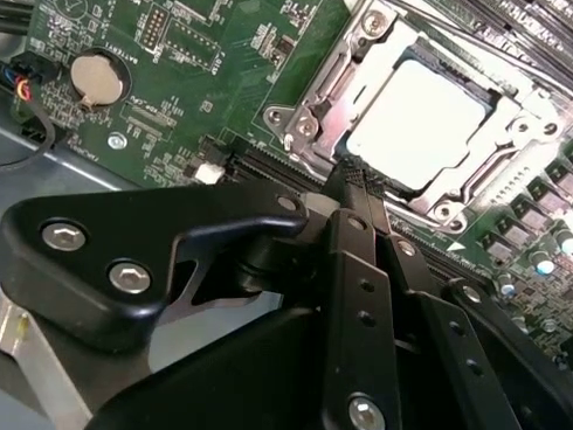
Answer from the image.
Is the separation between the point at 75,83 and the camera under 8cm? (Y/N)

N

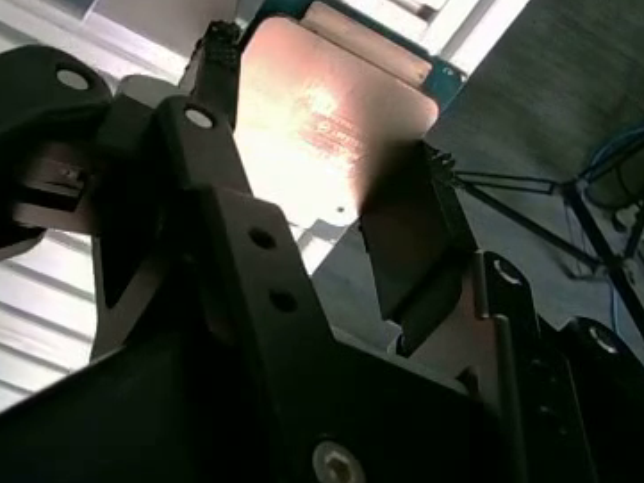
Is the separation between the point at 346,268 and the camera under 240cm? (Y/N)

Y

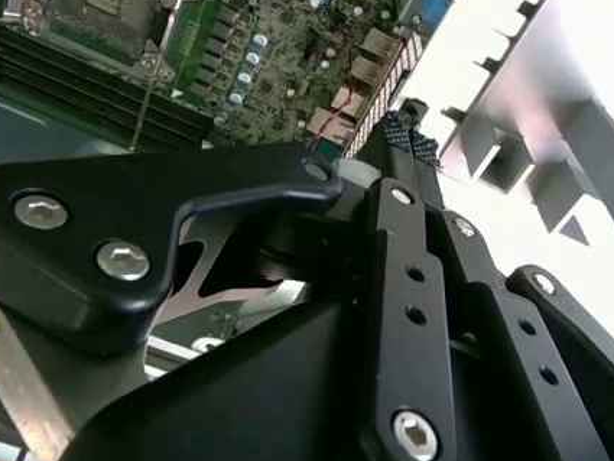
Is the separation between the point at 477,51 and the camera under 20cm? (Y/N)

N

